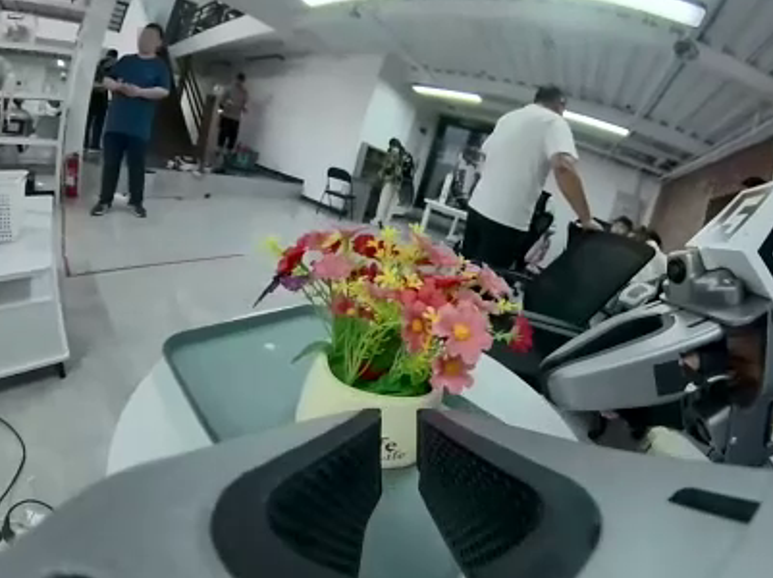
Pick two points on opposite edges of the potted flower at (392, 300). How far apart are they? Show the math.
Real size: about 16.1 cm
Endpoints: (303, 390), (446, 247)
Size in the image = sqrt((446 - 303)^2 + (390 - 247)^2) = 202 px
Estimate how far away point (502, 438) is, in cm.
8.0
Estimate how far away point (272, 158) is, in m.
4.950
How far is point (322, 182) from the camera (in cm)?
473.4
